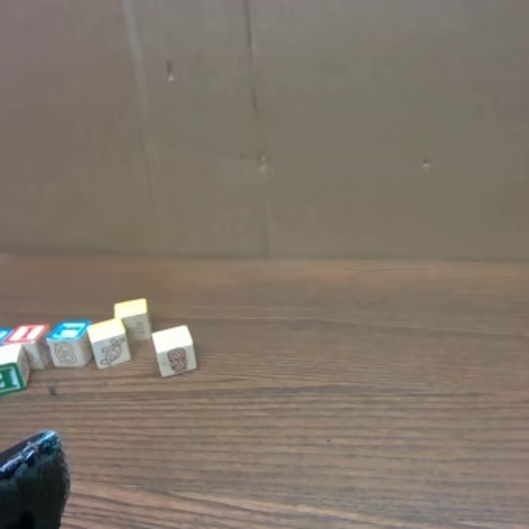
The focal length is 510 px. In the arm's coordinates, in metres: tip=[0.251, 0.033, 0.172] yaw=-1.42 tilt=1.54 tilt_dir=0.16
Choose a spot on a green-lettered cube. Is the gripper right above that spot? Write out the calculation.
Green-lettered cube: pixel (5, 371)
Where the gripper would land: below the picture
Gap right in the picture ≈ -0.262 m
Gap up in the picture ≈ 0.265 m
Picture right, in the arm's axes = (cos(yaw), sin(yaw)) = (cos(-1.42), sin(-1.42)) = (0.150, -0.989)
Picture up, in the arm's axes = (-sin(yaw), cos(yaw)) = (0.989, 0.150)
Move = gap right × picture right + gap up × picture up = -0.262 × (0.150, -0.989) + 0.265 × (0.989, 0.150) = (0.223, 0.299) m
Target = tip + move = (0.251, 0.033) + (0.223, 0.299) = (0.474, 0.332) m
Distance to move = √(0.223² + 0.299²) = 0.373 m
Lined up (within 0.02 m)? 0.373 ≥ 0.02, so no
